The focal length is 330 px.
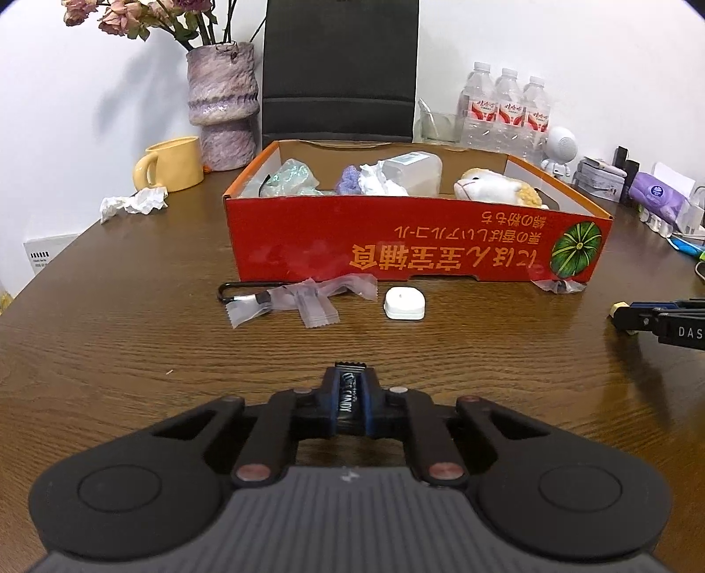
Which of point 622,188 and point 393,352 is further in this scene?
point 622,188

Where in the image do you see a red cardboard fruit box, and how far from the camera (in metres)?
(419, 247), 0.234 metres

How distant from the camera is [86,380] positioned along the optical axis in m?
0.16

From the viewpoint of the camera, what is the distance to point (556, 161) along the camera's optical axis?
0.56 metres

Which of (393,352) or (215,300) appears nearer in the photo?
(393,352)

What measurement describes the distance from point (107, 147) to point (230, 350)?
0.76 metres

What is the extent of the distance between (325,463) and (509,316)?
0.17 metres

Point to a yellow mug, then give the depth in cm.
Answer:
(172,164), 42.7 cm

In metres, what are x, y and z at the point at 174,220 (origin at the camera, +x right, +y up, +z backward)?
(-0.218, 0.093, -0.357)

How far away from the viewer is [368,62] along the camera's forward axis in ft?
1.41

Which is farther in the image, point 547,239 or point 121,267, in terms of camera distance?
point 121,267

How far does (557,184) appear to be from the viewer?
1.001ft

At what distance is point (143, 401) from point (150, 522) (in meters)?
0.14

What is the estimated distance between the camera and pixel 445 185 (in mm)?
428

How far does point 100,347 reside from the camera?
0.603 ft

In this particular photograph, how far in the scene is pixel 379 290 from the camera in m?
0.25

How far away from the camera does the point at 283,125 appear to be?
1.606 ft

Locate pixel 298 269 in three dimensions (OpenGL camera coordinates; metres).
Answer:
(-0.039, 0.019, -0.241)

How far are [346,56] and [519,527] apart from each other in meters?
0.57
